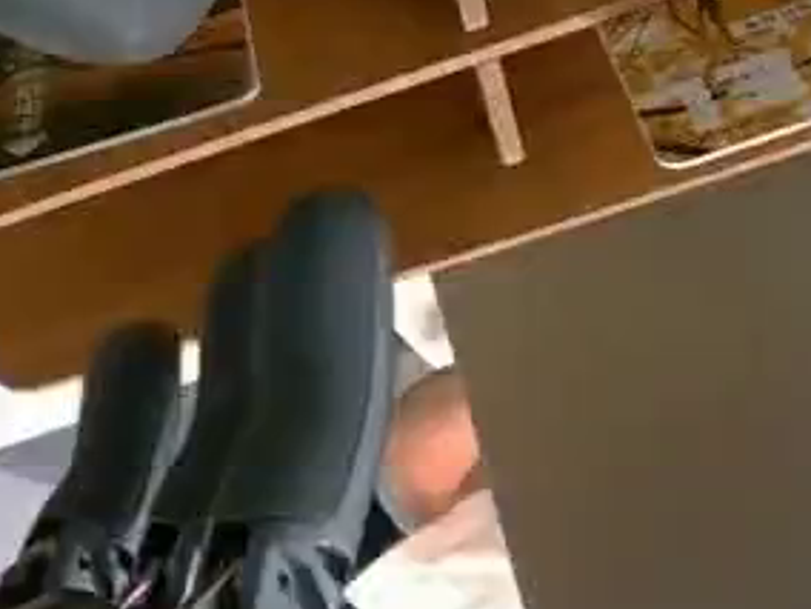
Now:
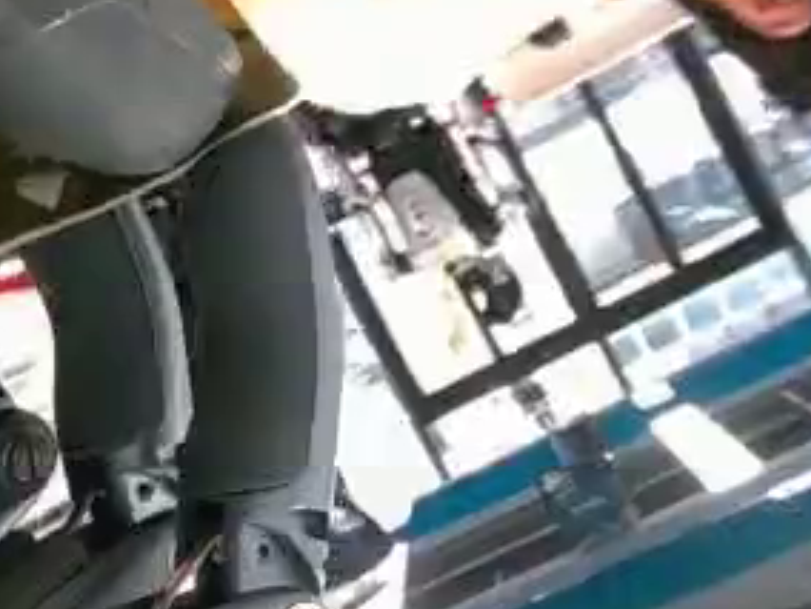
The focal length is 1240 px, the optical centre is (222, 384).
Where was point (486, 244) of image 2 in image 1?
out of view
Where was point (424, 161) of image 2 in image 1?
out of view
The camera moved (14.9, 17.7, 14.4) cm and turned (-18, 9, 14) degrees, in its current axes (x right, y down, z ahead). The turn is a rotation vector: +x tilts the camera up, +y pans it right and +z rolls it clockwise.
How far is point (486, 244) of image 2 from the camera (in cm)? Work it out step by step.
In image 1: out of view, so can't triangulate
Depth ≈ 389.0 cm
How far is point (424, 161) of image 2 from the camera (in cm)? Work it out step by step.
In image 1: out of view, so can't triangulate
Depth ≈ 386.7 cm
